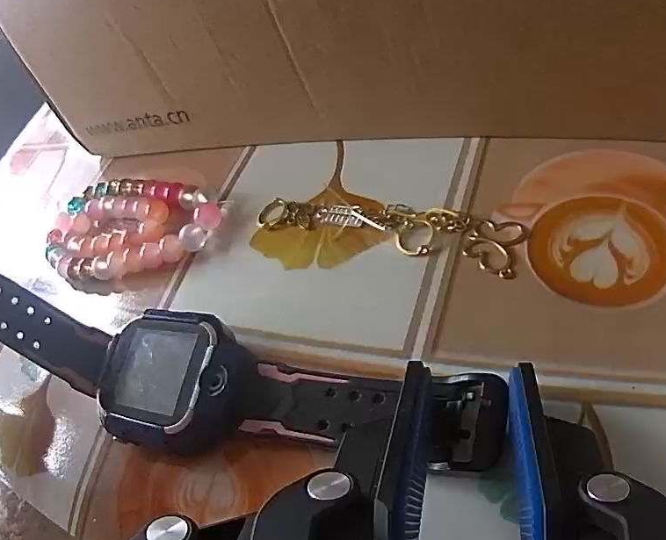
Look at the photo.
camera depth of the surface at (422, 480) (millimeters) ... 89
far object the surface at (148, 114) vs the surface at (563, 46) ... surface at (148, 114)
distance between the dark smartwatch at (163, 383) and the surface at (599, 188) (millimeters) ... 123
